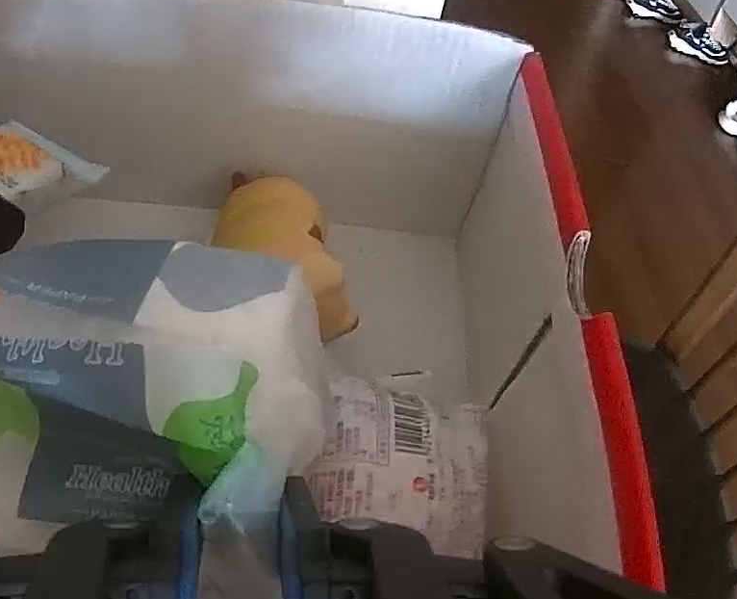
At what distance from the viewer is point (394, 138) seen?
0.284 m

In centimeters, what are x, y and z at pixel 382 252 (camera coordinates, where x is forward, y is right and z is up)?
(31.6, 0.6, 2.0)

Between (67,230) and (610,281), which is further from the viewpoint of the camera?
(610,281)

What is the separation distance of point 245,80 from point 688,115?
197.8 centimetres

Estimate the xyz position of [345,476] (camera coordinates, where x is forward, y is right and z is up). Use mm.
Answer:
(197, -6, -49)

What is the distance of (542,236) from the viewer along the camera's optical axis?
22.3 centimetres

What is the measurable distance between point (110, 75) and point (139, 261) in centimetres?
13.2

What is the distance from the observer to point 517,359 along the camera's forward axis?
0.767 ft

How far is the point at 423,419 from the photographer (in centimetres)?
21.6

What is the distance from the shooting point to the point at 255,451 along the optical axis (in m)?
0.128

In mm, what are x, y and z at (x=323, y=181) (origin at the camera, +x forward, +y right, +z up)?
(301, -18, 50)

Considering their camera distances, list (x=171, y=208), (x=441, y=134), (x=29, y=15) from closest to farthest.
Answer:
(x=29, y=15), (x=441, y=134), (x=171, y=208)

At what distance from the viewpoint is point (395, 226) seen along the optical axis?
12.68 inches

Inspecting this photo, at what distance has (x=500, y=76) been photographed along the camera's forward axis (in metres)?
0.260

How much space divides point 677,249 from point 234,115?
4.831 ft

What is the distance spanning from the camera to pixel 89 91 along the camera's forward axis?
0.259 metres

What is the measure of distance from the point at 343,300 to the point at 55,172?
11.0cm

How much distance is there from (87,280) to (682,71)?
231.2cm

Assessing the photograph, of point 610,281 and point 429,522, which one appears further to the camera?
point 610,281

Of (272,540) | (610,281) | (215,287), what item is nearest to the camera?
(272,540)

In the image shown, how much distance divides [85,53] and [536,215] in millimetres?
174

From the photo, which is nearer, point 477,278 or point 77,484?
point 77,484

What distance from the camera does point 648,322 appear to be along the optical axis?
4.525 ft
